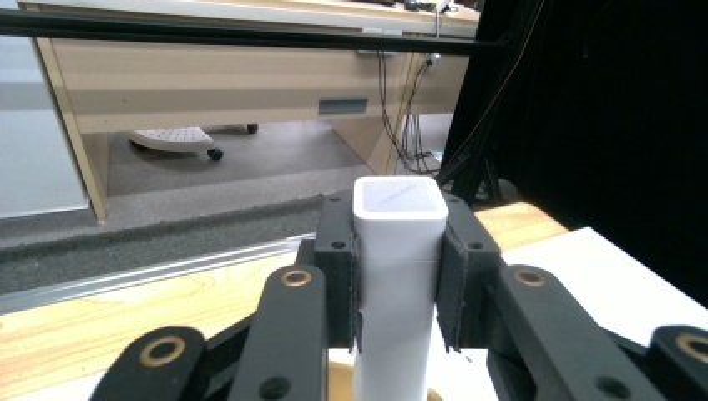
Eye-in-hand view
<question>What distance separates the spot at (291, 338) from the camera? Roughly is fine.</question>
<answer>~6 cm</answer>
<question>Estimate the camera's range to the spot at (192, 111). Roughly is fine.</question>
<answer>~121 cm</answer>
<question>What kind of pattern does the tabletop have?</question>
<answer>It has a light wood-grain pattern.</answer>
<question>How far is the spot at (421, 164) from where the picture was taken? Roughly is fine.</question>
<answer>~197 cm</answer>
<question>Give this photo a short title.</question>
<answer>Gripper holding a white object</answer>
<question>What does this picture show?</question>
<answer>A black two-jawed gripper holds a tall white object with rounded corners above a wooden table, with a desk and some hanging cables in the background.</answer>
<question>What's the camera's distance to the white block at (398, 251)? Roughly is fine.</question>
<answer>~9 cm</answer>
